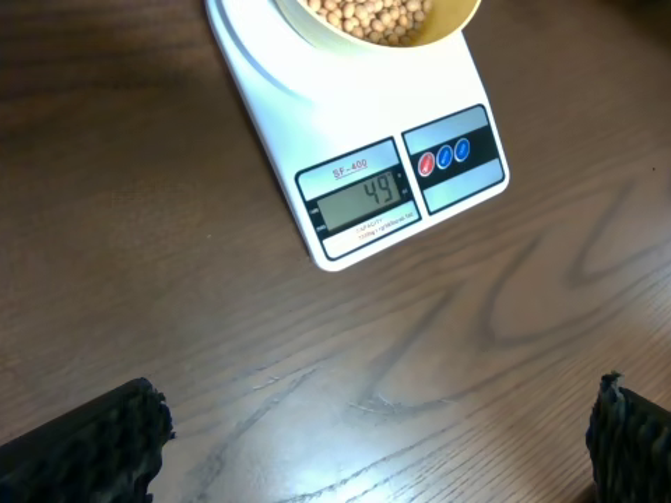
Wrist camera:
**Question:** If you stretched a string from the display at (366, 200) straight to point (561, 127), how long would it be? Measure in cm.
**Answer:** 18.7

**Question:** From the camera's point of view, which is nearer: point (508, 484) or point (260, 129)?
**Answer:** point (260, 129)

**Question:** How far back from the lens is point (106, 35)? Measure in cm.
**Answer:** 25.7

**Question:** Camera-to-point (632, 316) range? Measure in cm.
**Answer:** 35.5

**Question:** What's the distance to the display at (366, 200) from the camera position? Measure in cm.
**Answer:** 27.4

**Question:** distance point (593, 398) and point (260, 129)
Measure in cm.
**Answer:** 31.8

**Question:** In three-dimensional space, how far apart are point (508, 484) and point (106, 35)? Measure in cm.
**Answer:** 38.0

